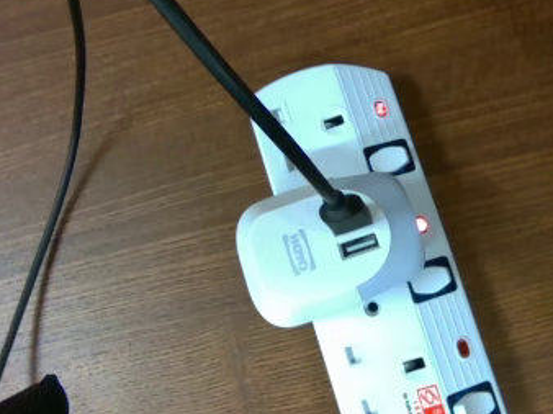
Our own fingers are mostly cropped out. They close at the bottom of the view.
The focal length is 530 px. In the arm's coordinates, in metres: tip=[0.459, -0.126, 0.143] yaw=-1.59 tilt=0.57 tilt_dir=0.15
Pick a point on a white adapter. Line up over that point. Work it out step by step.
White adapter: at (318, 274)
Spot straight below the gripper: (356, 342)
Error right in the image ≈ -0.013 m
Error up in the image ≈ 0.027 m
Image right, in the arm's axes = (cos(yaw), sin(yaw)) = (cos(-1.59), sin(-1.59)) = (-0.019, -1.000)
Image up, in the arm's axes = (-sin(yaw), cos(yaw)) = (1.000, -0.019)
Move = error right × image right + error up × image up = -0.013 × (-0.019, -1.000) + 0.027 × (1.000, -0.019) = (0.027, 0.012) m
Goal = tip + move = (0.459, -0.126) + (0.027, 0.012) = (0.486, -0.114) m
Length of the move = √(0.027² + 0.012²) = 0.030 m
Lined up to begin with (within 0.02 m)? 0.030 ≥ 0.02, so no
